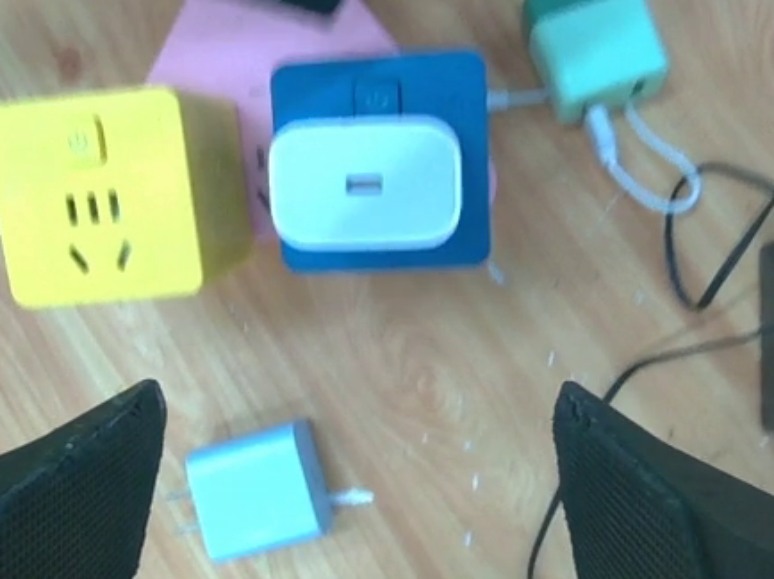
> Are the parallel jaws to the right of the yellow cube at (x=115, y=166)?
Yes
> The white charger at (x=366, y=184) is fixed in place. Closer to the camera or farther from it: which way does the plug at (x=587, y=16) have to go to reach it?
closer
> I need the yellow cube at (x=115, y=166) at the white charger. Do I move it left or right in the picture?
right
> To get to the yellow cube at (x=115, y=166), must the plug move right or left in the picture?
left
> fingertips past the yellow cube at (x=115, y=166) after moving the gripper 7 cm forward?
No
